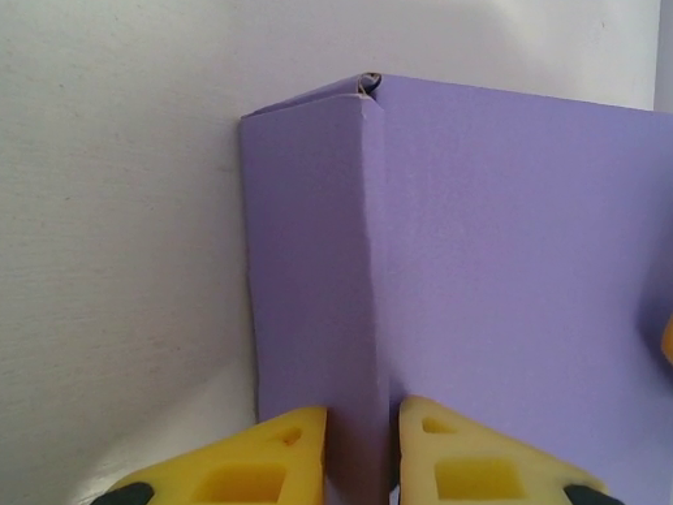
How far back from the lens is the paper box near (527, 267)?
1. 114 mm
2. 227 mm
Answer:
1
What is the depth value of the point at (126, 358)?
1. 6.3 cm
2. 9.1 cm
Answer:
2
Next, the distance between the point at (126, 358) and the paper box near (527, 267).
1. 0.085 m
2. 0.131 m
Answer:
1
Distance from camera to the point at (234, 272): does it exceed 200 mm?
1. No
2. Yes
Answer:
1
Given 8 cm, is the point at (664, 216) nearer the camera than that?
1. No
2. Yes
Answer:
1
